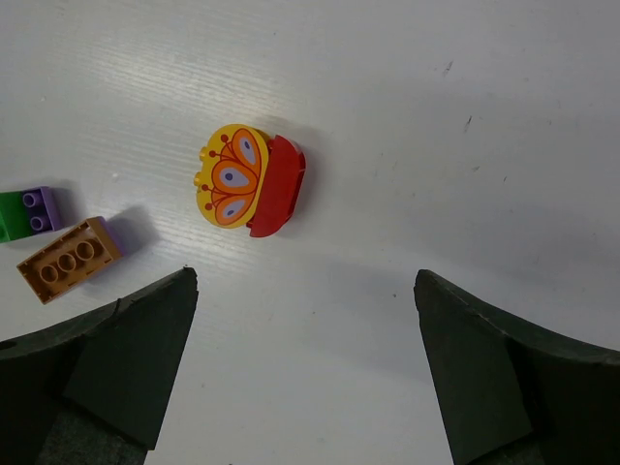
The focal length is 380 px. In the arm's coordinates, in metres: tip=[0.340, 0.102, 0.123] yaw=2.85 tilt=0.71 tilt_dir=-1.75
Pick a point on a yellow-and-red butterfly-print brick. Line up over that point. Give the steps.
Yellow-and-red butterfly-print brick: at (239, 157)
Spot straight below the gripper: (327, 229)
Offset right in the image ≈ -0.050 m
Offset up in the image ≈ 0.048 m
Image right, in the arm's axes = (cos(yaw), sin(yaw)) = (cos(2.85), sin(2.85)) = (-0.958, 0.287)
Image up, in the arm's axes = (-sin(yaw), cos(yaw)) = (-0.287, -0.958)
Move = offset right * image right + offset up * image up = -0.050 * (-0.958, 0.287) + 0.048 * (-0.287, -0.958) = (0.034, -0.060) m
New position = tip + move = (0.340, 0.102) + (0.034, -0.060) = (0.374, 0.042) m
Length of the move = sqrt(0.034^2 + (-0.060)^2) = 0.069 m
Lined up before the move (within 0.02 m)? 0.069 >= 0.02, so no
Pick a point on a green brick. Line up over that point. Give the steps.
Green brick: at (14, 217)
Spot straight below the gripper: (327, 229)
Offset right in the image ≈ -0.203 m
Offset up in the image ≈ 0.010 m
Image right, in the arm's axes = (cos(yaw), sin(yaw)) = (cos(2.85), sin(2.85)) = (-0.958, 0.287)
Image up, in the arm's axes = (-sin(yaw), cos(yaw)) = (-0.287, -0.958)
Move = offset right * image right + offset up * image up = -0.203 * (-0.958, 0.287) + 0.010 * (-0.287, -0.958) = (0.192, -0.068) m
New position = tip + move = (0.340, 0.102) + (0.192, -0.068) = (0.532, 0.034) m
Length of the move = sqrt(0.192^2 + (-0.068)^2) = 0.204 m
Lined up before the move (within 0.02 m)? 0.204 >= 0.02, so no
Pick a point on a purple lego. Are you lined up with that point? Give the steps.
Purple lego: at (40, 203)
Spot straight below the gripper: (327, 229)
Offset right in the image ≈ -0.193 m
Offset up in the image ≈ 0.018 m
Image right, in the arm's axes = (cos(yaw), sin(yaw)) = (cos(2.85), sin(2.85)) = (-0.958, 0.287)
Image up, in the arm's axes = (-sin(yaw), cos(yaw)) = (-0.287, -0.958)
Move = offset right * image right + offset up * image up = -0.193 * (-0.958, 0.287) + 0.018 * (-0.287, -0.958) = (0.180, -0.073) m
New position = tip + move = (0.340, 0.102) + (0.180, -0.073) = (0.520, 0.029) m
Length of the move = sqrt(0.180^2 + (-0.073)^2) = 0.194 m
Lined up (within 0.02 m)? 0.194 >= 0.02, so no
